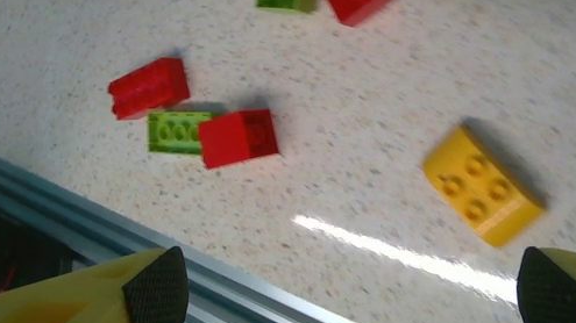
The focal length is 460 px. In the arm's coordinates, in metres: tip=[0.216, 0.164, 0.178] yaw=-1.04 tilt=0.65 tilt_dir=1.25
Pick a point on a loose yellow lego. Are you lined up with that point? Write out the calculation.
Loose yellow lego: at (483, 182)
Where the gripper would land, going straight down: (486, 175)
Gap right in the image ≈ -0.001 m
Gap up in the image ≈ -0.004 m
Image right, in the arm's axes = (cos(yaw), sin(yaw)) = (cos(-1.04), sin(-1.04)) = (0.506, -0.862)
Image up, in the arm's axes = (-sin(yaw), cos(yaw)) = (0.862, 0.506)
Move = gap right × image right + gap up × image up = -0.001 × (0.506, -0.862) + (-0.004) × (0.862, 0.506) = (-0.004, -0.001) m
Target = tip + move = (0.216, 0.164) + (-0.004, -0.001) = (0.212, 0.163) m
Distance to move = √((-0.004)² + (-0.001)²) = 0.004 m
Lined up (within 0.02 m)? 0.004 < 0.02, so yes
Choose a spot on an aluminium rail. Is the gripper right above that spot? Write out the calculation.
Aluminium rail: at (86, 214)
Where the gripper would land, going straight down: (486, 175)
Gap right in the image ≈ -0.351 m
Gap up in the image ≈ -0.059 m
Image right, in the arm's axes = (cos(yaw), sin(yaw)) = (cos(-1.04), sin(-1.04)) = (0.506, -0.862)
Image up, in the arm's axes = (-sin(yaw), cos(yaw)) = (0.862, 0.506)
Move = gap right × image right + gap up × image up = -0.351 × (0.506, -0.862) + (-0.059) × (0.862, 0.506) = (-0.228, 0.273) m
Target = tip + move = (0.216, 0.164) + (-0.228, 0.273) = (-0.012, 0.437) m
Distance to move = √((-0.228)² + 0.273²) = 0.356 m
Lined up (within 0.02 m)? 0.356 ≥ 0.02, so no
